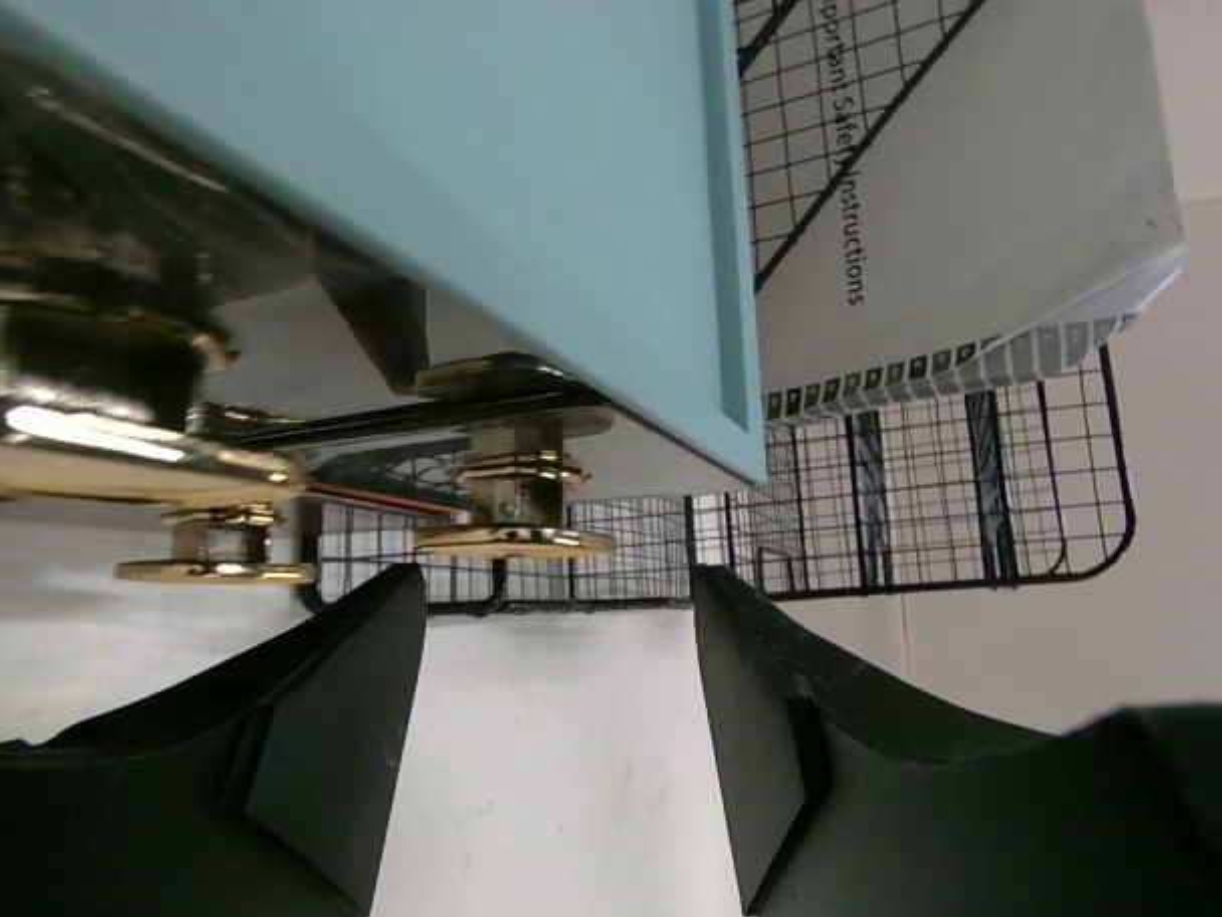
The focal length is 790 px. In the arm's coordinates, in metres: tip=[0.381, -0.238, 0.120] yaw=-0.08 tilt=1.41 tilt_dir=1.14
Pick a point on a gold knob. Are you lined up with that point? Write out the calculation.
Gold knob: at (519, 539)
Spot straight below the gripper: (149, 617)
Gap right in the image ≈ -0.019 m, ignoring height (the point only appears right of the landing spot because of the viewpoint)
Gap up in the image ≈ 0.002 m
Image right, in the arm's axes = (cos(yaw), sin(yaw)) = (cos(-0.08), sin(-0.08)) = (0.997, -0.080)
Image up, in the arm's axes = (-sin(yaw), cos(yaw)) = (0.080, 0.997)
Move = gap right × image right + gap up × image up = -0.019 × (0.997, -0.080) + 0.002 × (0.080, 0.997) = (-0.019, 0.004) m
New position = tip + move = (0.381, -0.238) + (-0.019, 0.004) = (0.362, -0.234) m
Distance to move = √((-0.019)² + 0.004²) = 0.019 m
Lined up (within 0.02 m)? 0.019 < 0.02, so yes
